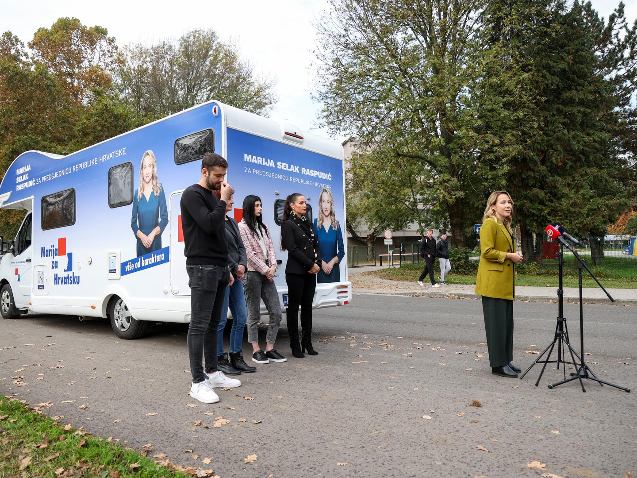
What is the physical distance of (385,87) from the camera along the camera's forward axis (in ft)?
67.6

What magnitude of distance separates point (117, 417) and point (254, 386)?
4.48 ft

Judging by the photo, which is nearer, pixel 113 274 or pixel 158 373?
pixel 158 373

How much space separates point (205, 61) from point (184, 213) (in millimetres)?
25808

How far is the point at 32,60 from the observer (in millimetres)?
27788

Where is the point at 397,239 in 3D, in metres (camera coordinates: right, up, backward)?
(9.53, -0.08, -60.04)

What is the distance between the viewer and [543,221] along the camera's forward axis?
22701 millimetres

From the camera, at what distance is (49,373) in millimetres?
5749

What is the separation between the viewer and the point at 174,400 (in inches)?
182

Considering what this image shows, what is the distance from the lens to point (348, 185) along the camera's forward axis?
31.8 meters

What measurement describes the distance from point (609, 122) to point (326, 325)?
23.9 meters

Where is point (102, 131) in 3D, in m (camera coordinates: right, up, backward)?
(-9.71, 4.83, -22.24)

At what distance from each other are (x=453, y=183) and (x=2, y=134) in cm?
2053

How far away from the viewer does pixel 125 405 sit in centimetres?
450

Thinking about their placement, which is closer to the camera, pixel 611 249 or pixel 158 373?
pixel 158 373

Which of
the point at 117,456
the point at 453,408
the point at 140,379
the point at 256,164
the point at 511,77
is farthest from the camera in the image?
the point at 511,77

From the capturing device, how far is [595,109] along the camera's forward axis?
23857 mm

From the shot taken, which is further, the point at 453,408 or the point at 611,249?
the point at 611,249

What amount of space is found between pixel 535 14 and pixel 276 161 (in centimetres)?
1984

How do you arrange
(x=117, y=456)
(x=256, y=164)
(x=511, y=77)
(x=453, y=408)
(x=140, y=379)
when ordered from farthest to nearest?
(x=511, y=77) → (x=256, y=164) → (x=140, y=379) → (x=453, y=408) → (x=117, y=456)

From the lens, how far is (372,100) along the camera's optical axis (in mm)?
21009

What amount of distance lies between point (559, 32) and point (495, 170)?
7.37m

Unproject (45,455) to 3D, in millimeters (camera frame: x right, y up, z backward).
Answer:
(-1844, -1464, -3337)
